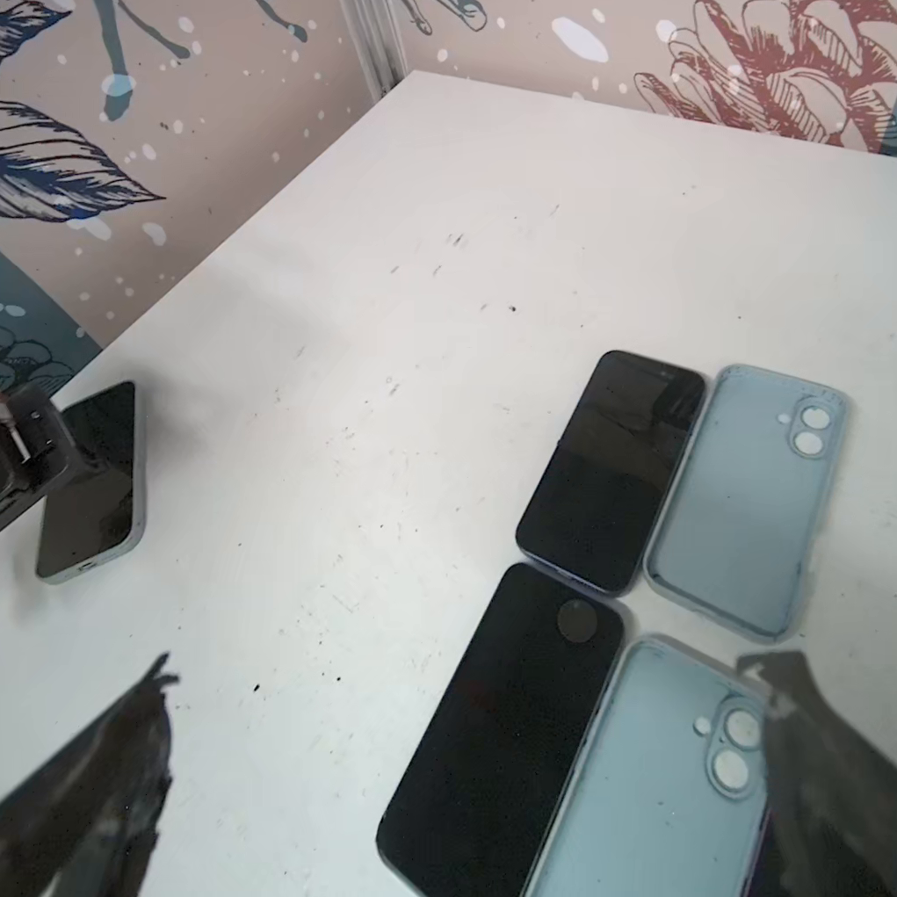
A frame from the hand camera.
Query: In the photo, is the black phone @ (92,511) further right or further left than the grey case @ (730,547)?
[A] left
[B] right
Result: [A] left
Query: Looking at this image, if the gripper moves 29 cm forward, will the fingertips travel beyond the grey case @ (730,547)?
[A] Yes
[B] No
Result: [A] Yes
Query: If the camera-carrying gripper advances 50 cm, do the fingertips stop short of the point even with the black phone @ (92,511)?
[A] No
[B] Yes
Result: [A] No
